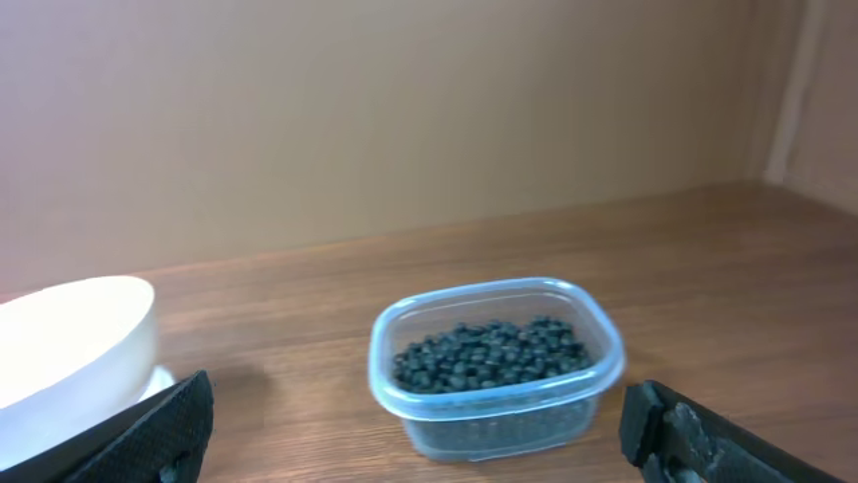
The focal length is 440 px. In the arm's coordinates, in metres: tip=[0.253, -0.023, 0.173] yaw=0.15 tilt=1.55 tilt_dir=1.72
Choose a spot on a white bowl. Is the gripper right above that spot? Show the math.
White bowl: pixel (78, 328)
Where the gripper would land: below the image
Error right in the image: about -0.321 m
Error up in the image: about 0.234 m
Image right, in the arm's axes = (cos(yaw), sin(yaw)) = (cos(0.15), sin(0.15)) = (0.989, 0.149)
Image up, in the arm's axes = (-sin(yaw), cos(yaw)) = (-0.149, 0.989)
Move = error right * image right + error up * image up = -0.321 * (0.989, 0.149) + 0.234 * (-0.149, 0.989) = (-0.352, 0.184) m
Target = tip + move = (0.253, -0.023) + (-0.352, 0.184) = (-0.099, 0.161) m
Length of the move = sqrt((-0.352)^2 + 0.184^2) = 0.397 m
Lined up (within 0.02 m)? 0.397 >= 0.02, so no
